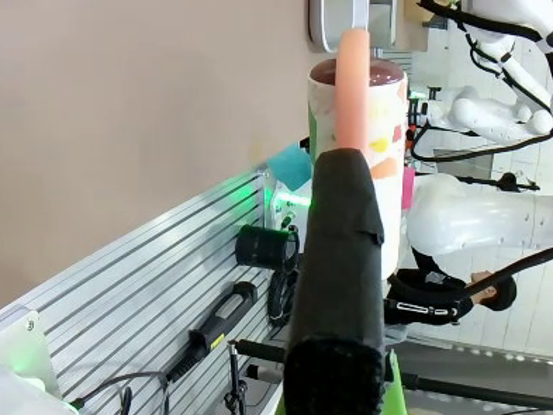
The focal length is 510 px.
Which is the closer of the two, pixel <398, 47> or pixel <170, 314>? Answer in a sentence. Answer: Of the two, pixel <398, 47> and pixel <170, 314>, the one nearest the camera is pixel <170, 314>.
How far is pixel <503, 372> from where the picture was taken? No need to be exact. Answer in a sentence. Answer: From the look of it, pixel <503, 372> is 4.14 meters from the camera.
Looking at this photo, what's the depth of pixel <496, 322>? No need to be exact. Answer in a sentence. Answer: Pixel <496, 322> appears at a camera distance of 4.18 meters.
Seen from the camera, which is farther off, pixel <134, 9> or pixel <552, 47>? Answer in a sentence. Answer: In this photo, of pixel <134, 9> and pixel <552, 47>, the more distant one is pixel <552, 47>.
